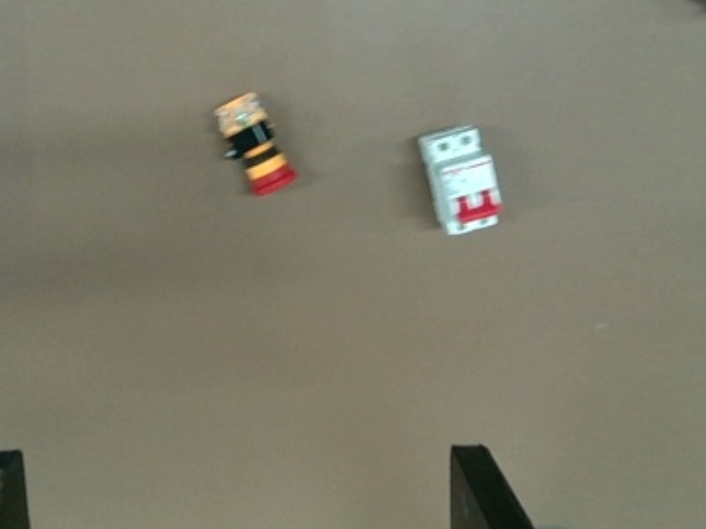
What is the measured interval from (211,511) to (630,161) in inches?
18.84

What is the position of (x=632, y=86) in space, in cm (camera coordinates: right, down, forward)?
(22.1, -14.3, 58.5)

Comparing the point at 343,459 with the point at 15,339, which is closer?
the point at 15,339

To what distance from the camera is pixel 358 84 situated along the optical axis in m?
0.561

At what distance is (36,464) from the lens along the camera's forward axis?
642 millimetres

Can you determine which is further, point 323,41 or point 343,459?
point 343,459

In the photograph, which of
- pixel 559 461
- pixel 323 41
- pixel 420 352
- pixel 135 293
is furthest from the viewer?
pixel 559 461

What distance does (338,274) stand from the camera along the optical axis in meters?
0.611

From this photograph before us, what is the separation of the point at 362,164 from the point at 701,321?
0.329 meters

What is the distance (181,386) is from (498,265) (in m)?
0.291

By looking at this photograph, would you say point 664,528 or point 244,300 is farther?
point 664,528

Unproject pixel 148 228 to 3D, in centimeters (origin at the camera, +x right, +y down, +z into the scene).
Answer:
(-16.9, -3.0, 58.1)

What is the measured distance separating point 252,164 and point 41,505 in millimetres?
379

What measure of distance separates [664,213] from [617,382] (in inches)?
6.16

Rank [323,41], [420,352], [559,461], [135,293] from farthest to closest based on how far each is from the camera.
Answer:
[559,461] → [420,352] → [135,293] → [323,41]

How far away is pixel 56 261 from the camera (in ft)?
1.912

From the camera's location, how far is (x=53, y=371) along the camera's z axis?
61.4cm

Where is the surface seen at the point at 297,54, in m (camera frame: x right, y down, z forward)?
(-0.044, -0.163, 0.549)

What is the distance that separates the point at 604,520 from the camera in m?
0.716

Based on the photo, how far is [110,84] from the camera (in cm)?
54.1

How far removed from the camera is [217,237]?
0.589 m

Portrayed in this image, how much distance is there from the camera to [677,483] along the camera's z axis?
0.710 meters

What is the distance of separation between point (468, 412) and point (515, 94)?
0.925 feet
